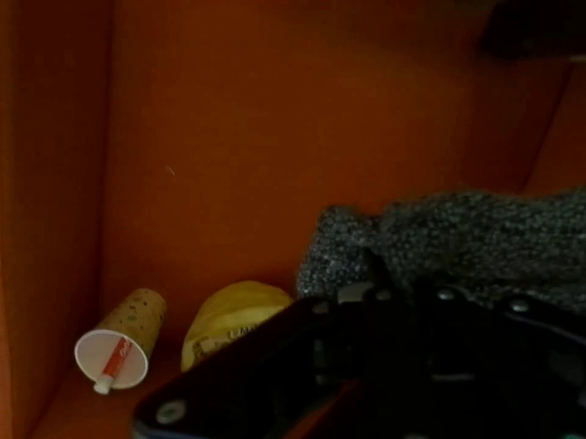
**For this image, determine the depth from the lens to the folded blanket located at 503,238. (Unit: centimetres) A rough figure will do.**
approximately 15 centimetres

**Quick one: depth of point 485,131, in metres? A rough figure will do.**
approximately 0.55 metres

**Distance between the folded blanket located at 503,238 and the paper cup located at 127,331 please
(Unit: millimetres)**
approximately 500 millimetres

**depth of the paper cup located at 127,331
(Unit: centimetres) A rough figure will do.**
approximately 55 centimetres

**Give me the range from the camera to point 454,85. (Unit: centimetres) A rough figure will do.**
approximately 53 centimetres

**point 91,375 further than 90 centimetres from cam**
no

